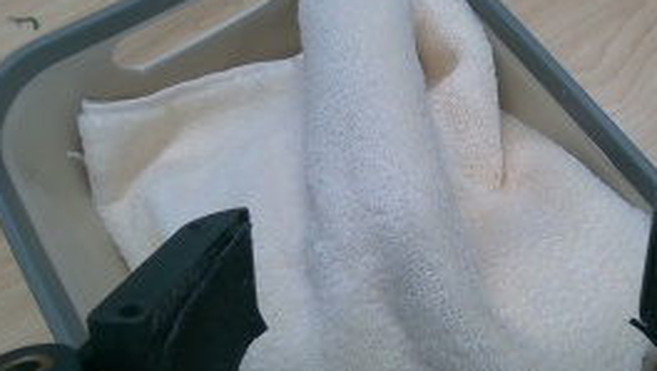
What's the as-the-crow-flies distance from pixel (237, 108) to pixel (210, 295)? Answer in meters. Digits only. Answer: 0.175
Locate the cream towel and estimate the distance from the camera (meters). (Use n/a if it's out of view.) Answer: (414, 272), 0.139 m
